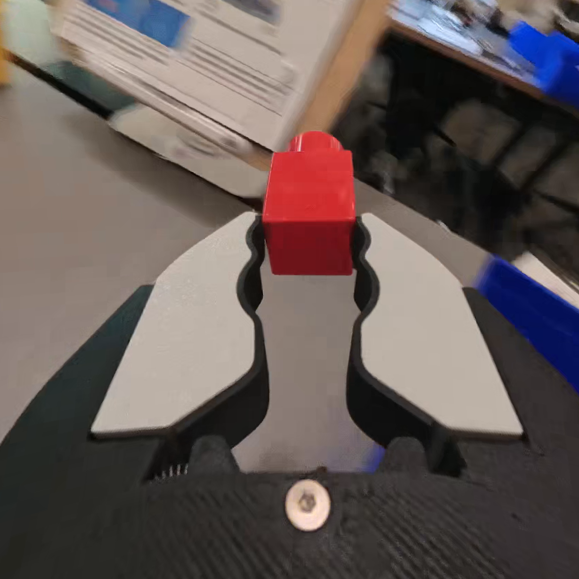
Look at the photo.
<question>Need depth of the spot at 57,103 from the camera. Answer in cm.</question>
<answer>about 48.9 cm</answer>
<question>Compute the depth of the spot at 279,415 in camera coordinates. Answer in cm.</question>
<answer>about 32.9 cm</answer>
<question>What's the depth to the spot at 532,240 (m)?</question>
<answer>about 1.943 m</answer>
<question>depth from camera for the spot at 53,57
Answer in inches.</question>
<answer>about 21.7 in</answer>
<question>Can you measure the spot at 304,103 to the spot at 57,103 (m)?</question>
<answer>about 0.357 m</answer>
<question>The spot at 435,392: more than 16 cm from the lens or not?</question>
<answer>no</answer>
